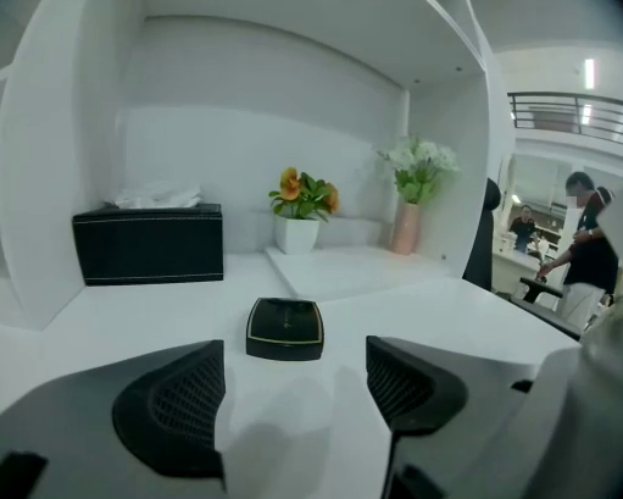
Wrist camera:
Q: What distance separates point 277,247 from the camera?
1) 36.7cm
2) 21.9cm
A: 1)
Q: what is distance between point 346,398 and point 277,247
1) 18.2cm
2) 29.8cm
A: 2)
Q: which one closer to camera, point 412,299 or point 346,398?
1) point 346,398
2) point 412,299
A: 1)
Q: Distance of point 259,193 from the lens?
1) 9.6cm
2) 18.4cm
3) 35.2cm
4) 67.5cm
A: 3)
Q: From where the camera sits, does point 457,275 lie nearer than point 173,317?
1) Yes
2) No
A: 2)
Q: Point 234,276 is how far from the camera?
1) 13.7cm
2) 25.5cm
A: 2)
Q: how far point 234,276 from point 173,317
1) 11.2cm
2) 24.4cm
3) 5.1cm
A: 1)
